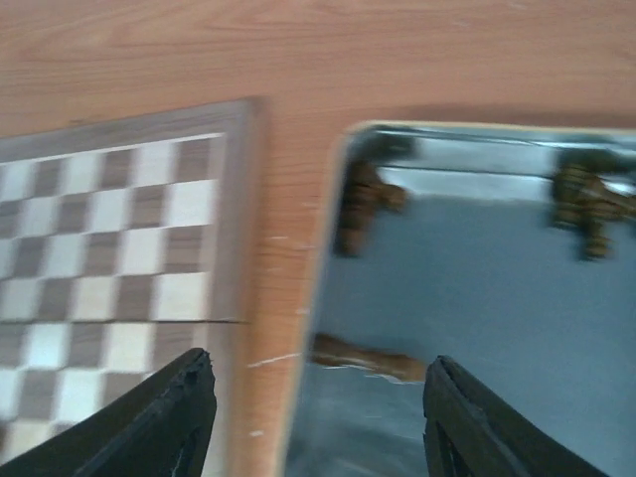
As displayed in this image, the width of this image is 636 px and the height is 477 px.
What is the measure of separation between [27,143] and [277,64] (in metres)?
0.204

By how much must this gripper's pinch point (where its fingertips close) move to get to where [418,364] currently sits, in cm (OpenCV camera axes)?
(5.0, 3.2, 10.1)

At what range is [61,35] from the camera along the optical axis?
363 mm

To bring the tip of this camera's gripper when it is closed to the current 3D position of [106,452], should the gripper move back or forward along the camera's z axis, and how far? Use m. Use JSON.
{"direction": "back", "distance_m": 0.045}

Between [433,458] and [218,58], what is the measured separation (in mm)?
308

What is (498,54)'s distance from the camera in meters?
0.245

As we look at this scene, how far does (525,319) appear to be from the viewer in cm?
20.0

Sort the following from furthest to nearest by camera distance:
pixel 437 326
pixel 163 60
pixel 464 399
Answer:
pixel 163 60, pixel 437 326, pixel 464 399

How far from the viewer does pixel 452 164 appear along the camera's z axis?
0.223m

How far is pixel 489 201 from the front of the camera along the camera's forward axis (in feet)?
0.723

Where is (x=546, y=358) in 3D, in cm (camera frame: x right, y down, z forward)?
(11.5, 6.1, 19.3)

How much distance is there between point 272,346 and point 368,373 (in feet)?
0.191

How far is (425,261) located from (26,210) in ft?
0.923

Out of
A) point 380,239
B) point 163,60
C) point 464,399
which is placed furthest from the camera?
point 163,60

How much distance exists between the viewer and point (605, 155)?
18.1cm

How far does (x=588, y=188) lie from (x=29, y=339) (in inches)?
13.33

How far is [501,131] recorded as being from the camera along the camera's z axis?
0.185 meters

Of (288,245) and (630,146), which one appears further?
(288,245)

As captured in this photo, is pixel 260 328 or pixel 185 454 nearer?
pixel 185 454

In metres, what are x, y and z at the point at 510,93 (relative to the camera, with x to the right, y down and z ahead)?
(0.118, -0.087, 0.236)

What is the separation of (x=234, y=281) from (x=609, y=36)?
0.869ft

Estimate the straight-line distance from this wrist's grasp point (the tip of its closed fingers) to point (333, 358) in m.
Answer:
0.120

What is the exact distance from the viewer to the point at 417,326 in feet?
0.697

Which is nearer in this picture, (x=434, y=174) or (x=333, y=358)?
(x=333, y=358)

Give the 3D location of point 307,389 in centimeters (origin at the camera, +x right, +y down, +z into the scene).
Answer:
(-0.6, 8.6, 21.8)

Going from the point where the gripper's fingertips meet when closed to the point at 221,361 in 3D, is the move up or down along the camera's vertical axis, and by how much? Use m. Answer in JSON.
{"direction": "down", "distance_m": 0.035}

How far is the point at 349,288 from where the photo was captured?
0.745ft
